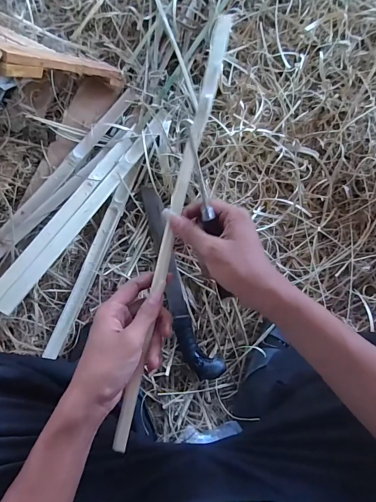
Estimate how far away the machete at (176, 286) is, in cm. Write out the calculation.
Edges: (140, 188), (215, 379)
Actual size ≈ 39.2 cm
Apparent size = √((215 - 140)² + (379 - 188)²) = 205 px
Focal length ≈ 340 px
Depth = focal length × actual size / apparent size = 340 × 39.2 / 205 = 65.0 cm
